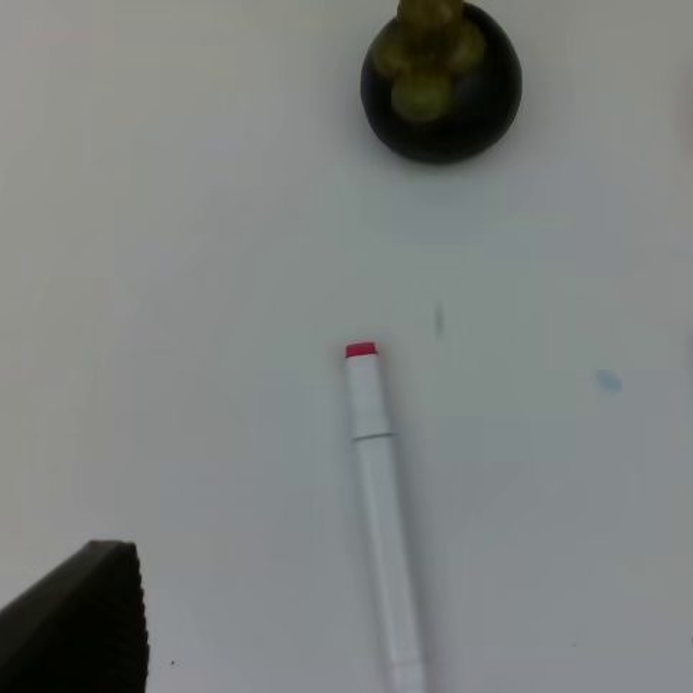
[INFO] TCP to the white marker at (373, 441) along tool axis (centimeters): 15.9
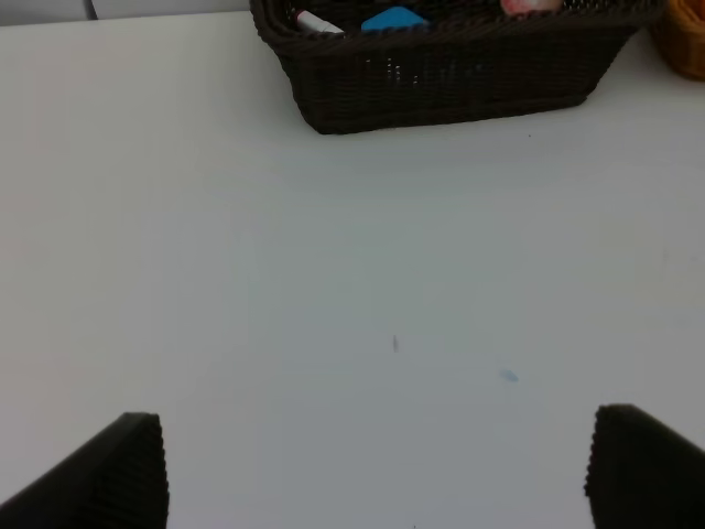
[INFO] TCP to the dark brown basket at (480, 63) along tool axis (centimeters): 38.3
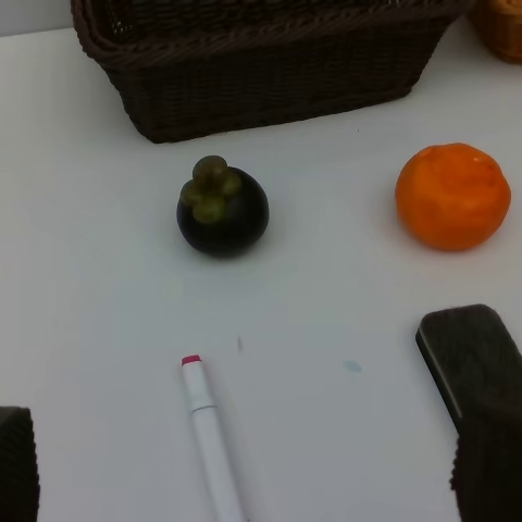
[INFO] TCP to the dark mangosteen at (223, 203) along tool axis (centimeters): 28.4
